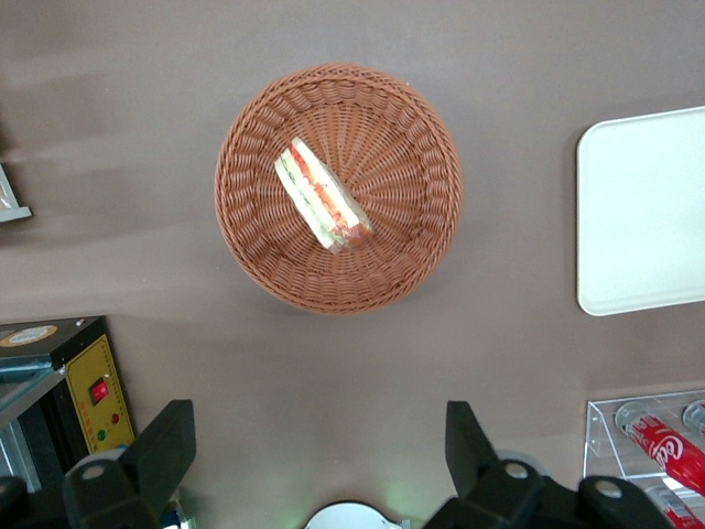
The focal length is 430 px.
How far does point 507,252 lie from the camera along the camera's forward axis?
0.588m

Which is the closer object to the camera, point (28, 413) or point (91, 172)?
point (28, 413)

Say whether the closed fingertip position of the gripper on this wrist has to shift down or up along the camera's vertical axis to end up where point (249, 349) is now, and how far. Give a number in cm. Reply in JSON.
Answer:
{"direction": "down", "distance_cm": 6.3}

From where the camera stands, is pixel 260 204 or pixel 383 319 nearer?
pixel 260 204

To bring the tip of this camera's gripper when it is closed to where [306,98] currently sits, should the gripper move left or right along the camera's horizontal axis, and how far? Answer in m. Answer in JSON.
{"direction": "left", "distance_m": 0.045}

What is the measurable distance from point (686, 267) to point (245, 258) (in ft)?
1.992

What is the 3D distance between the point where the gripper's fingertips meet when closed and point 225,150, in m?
0.399

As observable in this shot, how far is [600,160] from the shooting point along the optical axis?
1.818ft

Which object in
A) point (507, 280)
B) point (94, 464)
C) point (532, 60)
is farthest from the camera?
point (507, 280)

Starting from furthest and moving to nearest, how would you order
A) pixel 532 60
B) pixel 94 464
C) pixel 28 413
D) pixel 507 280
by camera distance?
pixel 507 280 → pixel 532 60 → pixel 28 413 → pixel 94 464

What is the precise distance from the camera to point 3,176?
1.732 feet

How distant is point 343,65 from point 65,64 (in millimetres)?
338

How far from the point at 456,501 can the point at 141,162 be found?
57.3 centimetres

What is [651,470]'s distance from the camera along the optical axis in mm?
690

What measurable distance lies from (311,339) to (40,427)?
329 mm

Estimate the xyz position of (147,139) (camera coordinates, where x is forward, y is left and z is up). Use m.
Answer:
(0.535, 0.262, 0.165)

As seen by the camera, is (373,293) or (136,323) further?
(136,323)

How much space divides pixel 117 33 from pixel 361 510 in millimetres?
740

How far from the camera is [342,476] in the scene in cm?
68.5

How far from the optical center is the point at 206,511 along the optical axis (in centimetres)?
69.8

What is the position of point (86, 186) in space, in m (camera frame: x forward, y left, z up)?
(0.549, 0.348, 0.108)

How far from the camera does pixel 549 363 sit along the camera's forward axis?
0.638 m

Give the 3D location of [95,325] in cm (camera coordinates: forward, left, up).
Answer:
(57.5, 35.2, -7.5)

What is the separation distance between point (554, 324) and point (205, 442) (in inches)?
21.96

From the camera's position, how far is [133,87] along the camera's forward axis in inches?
20.38

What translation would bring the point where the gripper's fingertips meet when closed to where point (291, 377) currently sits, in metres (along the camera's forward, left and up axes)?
(0.470, 0.083, -0.106)

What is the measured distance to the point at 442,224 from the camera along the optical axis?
0.525 metres
